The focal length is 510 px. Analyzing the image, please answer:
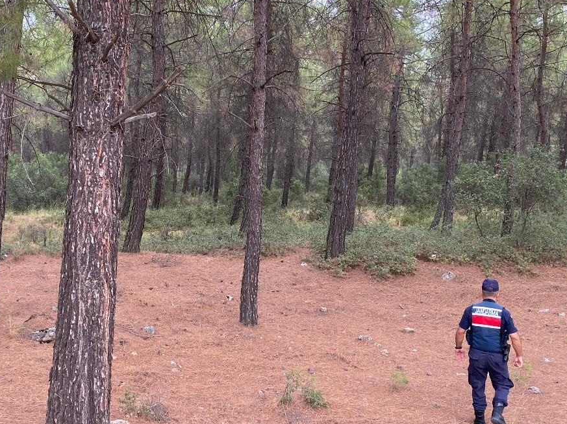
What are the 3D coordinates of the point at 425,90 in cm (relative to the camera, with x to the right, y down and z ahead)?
(778, -671, 2947)

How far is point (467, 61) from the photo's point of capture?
54.1ft

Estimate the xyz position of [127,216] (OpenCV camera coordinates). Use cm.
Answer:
(-724, 24, 2314)

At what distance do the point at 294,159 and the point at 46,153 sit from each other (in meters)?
16.9

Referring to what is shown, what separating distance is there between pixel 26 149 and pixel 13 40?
23.9m

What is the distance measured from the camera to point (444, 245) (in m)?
12.9

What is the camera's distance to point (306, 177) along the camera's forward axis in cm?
3314

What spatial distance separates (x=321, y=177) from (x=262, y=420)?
32459 millimetres

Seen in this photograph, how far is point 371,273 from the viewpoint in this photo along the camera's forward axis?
38.4 feet

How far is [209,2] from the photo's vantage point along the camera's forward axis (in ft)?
26.3

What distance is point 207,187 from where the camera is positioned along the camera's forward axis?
33.8 metres

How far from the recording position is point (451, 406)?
19.0ft

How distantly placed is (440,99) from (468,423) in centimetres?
2362

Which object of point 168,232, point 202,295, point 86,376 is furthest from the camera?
point 168,232

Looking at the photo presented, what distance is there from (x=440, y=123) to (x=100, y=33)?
21961mm

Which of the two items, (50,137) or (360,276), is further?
(50,137)

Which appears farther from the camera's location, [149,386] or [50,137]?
[50,137]

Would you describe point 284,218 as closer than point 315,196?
Yes

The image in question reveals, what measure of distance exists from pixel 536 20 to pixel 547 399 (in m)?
17.7

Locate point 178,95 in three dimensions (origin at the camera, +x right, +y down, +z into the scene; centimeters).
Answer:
(-296, -322, 1417)

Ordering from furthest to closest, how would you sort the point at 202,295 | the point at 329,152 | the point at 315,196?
1. the point at 329,152
2. the point at 315,196
3. the point at 202,295

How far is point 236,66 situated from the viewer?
12123mm

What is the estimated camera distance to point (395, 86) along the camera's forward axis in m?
21.0
